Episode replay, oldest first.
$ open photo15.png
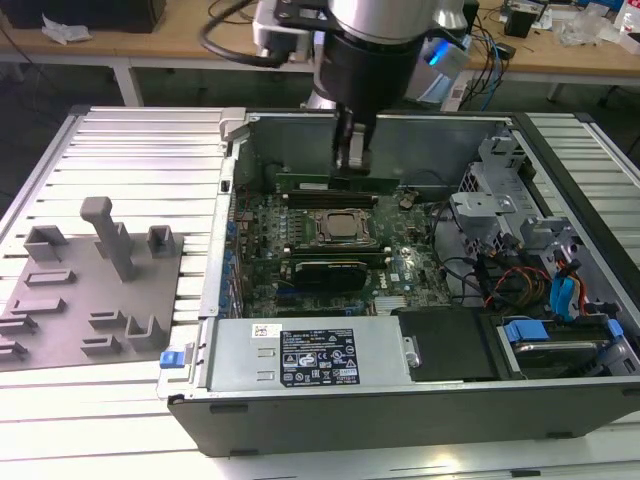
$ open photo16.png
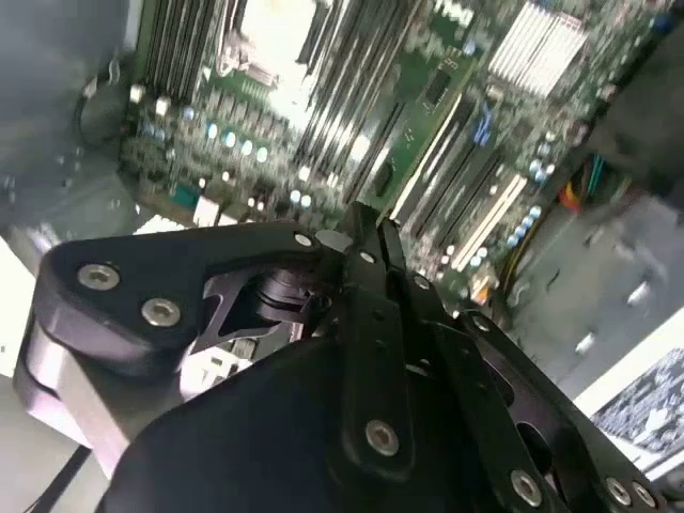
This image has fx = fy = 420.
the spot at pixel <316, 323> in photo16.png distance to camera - 11.0 centimetres
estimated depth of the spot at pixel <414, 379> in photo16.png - 9.1 centimetres
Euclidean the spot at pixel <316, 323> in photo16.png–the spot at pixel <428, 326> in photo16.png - 2.8 centimetres
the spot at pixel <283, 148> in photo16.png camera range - 32.4 centimetres
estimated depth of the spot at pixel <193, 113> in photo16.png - 32.0 centimetres
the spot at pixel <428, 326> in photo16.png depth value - 10.4 centimetres
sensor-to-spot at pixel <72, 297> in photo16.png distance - 6.5 centimetres
